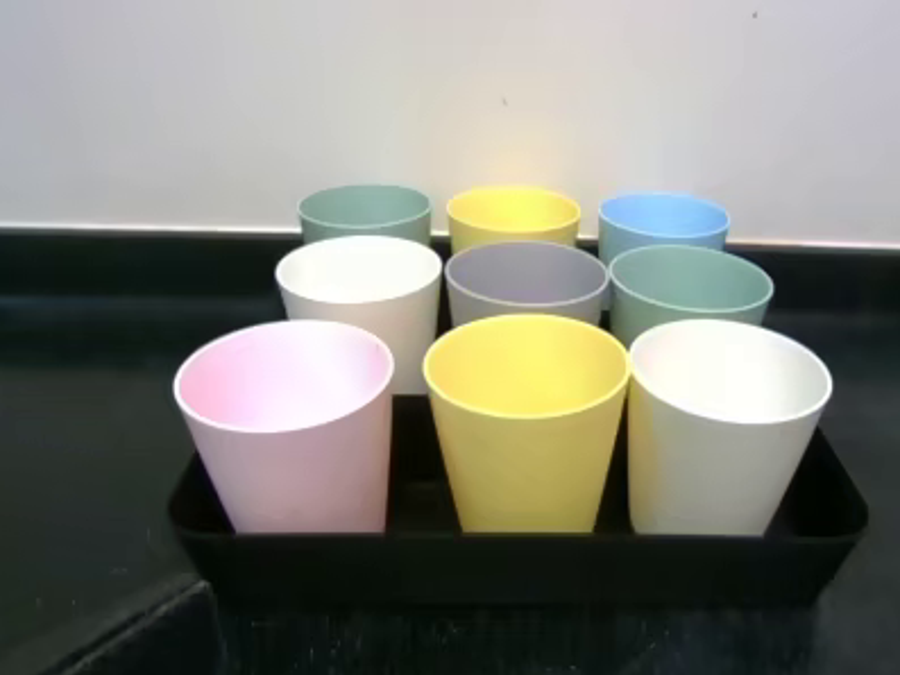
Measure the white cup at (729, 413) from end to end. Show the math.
Real span ~ 8.5 cm
Endpoints: (729, 322), (729, 533)
Span in pixels = 533 - 322 = 211 px
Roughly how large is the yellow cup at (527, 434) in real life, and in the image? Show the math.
Real span ~ 8.6 cm
Endpoints: (527, 315), (527, 531)
Span in pixels = 531 - 315 = 216 px
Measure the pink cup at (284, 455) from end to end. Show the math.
Real span ~ 8.3 cm
Endpoints: (284, 322), (284, 531)
Span in pixels = 531 - 322 = 209 px
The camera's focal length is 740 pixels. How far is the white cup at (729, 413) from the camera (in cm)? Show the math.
Depth = focal length * real span / span in pixels = 740 * 8.5 / 211 = 29.8 cm
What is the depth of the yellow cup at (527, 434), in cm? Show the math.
Depth = focal length * real span / span in pixels = 740 * 8.6 / 216 = 29.5 cm
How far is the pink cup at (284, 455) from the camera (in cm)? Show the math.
Depth = focal length * real span / span in pixels = 740 * 8.3 / 209 = 29.4 cm
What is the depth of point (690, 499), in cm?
27.6
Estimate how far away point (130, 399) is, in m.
0.413
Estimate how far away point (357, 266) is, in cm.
38.0
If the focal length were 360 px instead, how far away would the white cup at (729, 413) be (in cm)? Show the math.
Depth = focal length * real span / span in pixels = 360 * 8.5 / 211 = 14.5 cm
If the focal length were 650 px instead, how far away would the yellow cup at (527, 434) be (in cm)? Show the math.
Depth = focal length * real span / span in pixels = 650 * 8.6 / 216 = 25.9 cm
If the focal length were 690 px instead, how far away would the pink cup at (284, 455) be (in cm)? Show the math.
Depth = focal length * real span / span in pixels = 690 * 8.3 / 209 = 27.4 cm
